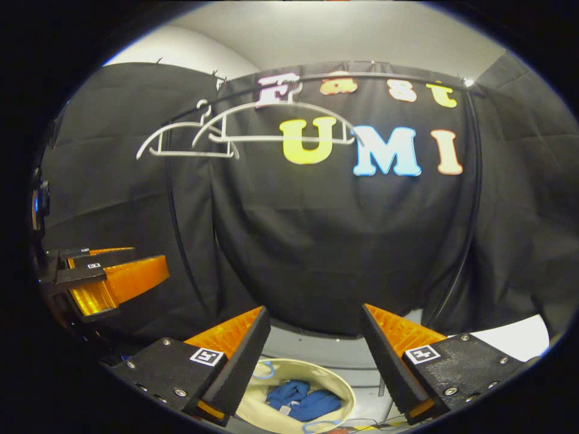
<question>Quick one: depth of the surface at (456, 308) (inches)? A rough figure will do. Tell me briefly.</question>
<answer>Around 28 in.</answer>
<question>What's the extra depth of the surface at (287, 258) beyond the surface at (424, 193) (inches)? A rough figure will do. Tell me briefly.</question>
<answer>9 in, approximately.</answer>
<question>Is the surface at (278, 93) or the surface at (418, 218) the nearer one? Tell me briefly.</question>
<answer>The surface at (418, 218).</answer>
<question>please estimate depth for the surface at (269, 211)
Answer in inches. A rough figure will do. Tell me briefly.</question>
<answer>About 39 in from the camera.</answer>
